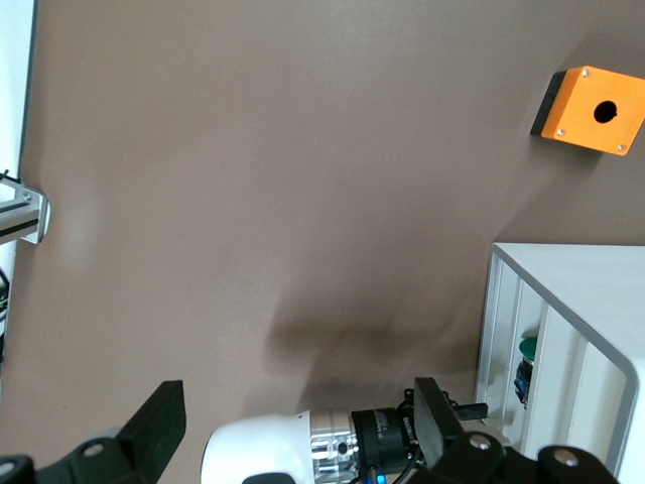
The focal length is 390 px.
Input: what in-plane offset gets the end effector aligned with the orange box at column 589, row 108 in the wrist cam view
A rough figure will do.
Output: right 28 cm and up 17 cm
Input: how far ahead along the gripper direction is the orange box
A rough figure will do.
Output: approximately 24 cm
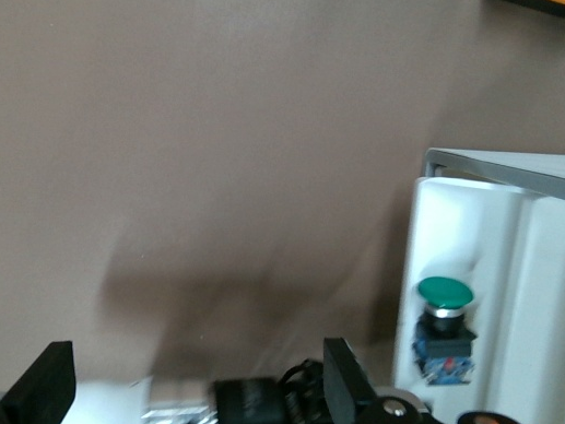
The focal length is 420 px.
Input: how far ahead along the gripper direction is the button at column 444, row 324
A rough figure will do.
Output: approximately 17 cm
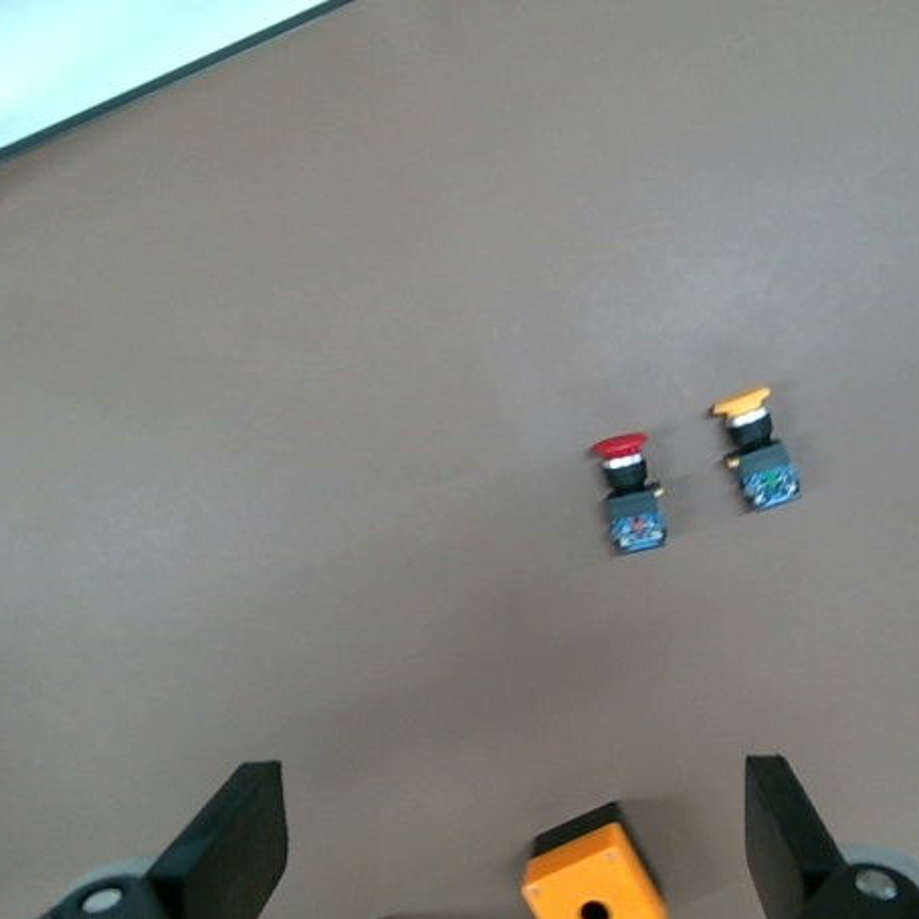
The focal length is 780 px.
Input: how far ahead along the gripper direction is the orange box at column 600, row 909
A rough figure will do.
Output: approximately 34 cm
